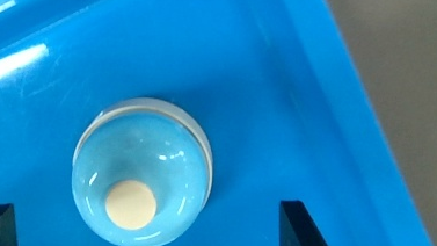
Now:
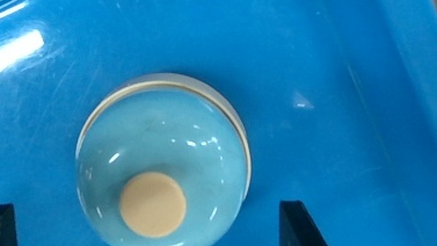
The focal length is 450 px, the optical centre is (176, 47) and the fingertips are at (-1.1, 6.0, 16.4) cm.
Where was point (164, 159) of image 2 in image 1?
[140, 169]
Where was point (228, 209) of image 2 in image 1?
[193, 205]
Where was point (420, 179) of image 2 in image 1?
[340, 174]
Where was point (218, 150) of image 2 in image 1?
[183, 161]
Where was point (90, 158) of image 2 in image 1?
[84, 168]
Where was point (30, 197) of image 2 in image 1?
[36, 197]
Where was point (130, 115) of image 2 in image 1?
[114, 135]
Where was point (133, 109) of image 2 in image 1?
[116, 130]
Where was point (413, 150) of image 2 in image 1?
[333, 152]
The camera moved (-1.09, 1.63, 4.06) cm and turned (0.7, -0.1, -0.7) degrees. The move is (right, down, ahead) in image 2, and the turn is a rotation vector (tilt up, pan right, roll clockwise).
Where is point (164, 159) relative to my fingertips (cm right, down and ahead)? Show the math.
In image 1: (140, 169)
Lens distortion: small
With the camera's turn undone = (140, 169) rotated by (-0.7, 0.1, 0.7) degrees = (139, 174)
Disparity in x = 139 - 164 = -25 px
Pixels from centre = 139 - 176 = -37 px
Depth = (focal length * move right - pixels from centre * move ahead) / disparity = (450 * (-1.09) - (-37) * 4.06) / (-25) = (-490.5 - (-150.22)) / (-25) = -340.28 / (-25) = 13.6 cm
Right of the camera = (x - centre x) * depth / focal length = (164 - 176) * 13.6 / 450 = -0.4 cm
Down from the camera = (y - centre y) * depth / focal length = (159 - 47) * 13.6 / 450 = 3.4 cm
Offset = (right, down, depth) - fingertips = (-0.4, 3.4, 13.6) - (-1.1, 6.0, 16.4) = (0.7, -2.6, -2.8) cm
Is that point where the fingertips would close? no
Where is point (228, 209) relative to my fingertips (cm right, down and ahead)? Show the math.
In image 1: (193, 205)
Lens distortion: small
With the camera's turn undone = (193, 205) rotated by (-0.7, 0.1, 0.7) degrees = (192, 211)
Disparity in x = 192 - 228 = -36 px
Pixels from centre = 192 - 176 = 16 px
Depth = (focal length * move right - pixels from centre * move ahead) / disparity = (450 * (-1.09) - 16 * 4.06) / (-36) = (-490.5 - 64.96) / (-36) = -555.46 / (-36) = 15.4 cm
Right of the camera = (x - centre x) * depth / focal length = (228 - 176) * 15.4 / 450 = 1.8 cm
Down from the camera = (y - centre y) * depth / focal length = (209 - 47) * 15.4 / 450 = 5.5 cm
Offset = (right, down, depth) - fingertips = (1.8, 5.5, 15.4) - (-1.1, 6.0, 16.4) = (2.9, -0.5, -1.0) cm
Is that point where the fingertips would close? maybe
